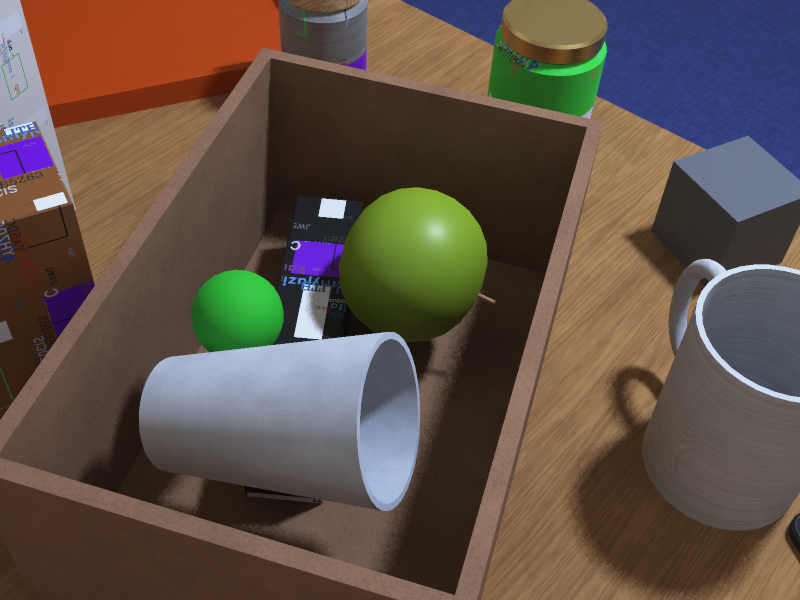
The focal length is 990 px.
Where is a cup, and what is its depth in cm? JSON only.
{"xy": [290, 418], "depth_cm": 39.5}
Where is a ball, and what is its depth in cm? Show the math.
Pixel: (236, 312)
Opposite edges: (191, 314), (281, 304)
Apparent size = √((281 - 191)² + (314 - 304)²) = 91 px
Actual size ≈ 4.1 cm
Depth = focal length · actual size / apparent size = 990 · 4.1 / 91 = 44.6 cm
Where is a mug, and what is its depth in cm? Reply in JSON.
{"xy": [721, 416], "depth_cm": 45.9}
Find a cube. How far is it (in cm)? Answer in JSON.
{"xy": [729, 207], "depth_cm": 59.1}
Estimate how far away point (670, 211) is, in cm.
63.7
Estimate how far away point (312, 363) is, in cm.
40.2
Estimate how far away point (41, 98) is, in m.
0.581
